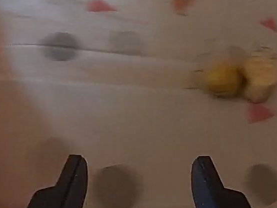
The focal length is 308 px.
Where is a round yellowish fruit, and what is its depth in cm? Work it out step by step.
Position in the image: (220, 79)
Endpoints: (203, 79), (243, 79)
Size in the image = 243 - 203 = 40 px
True size ≈ 3.2 cm
Depth = focal length × true size / size in the image = 308 × 3.2 / 40 = 24.6 cm
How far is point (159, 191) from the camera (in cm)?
18.5
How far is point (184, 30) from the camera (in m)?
0.283
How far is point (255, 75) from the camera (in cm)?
23.3
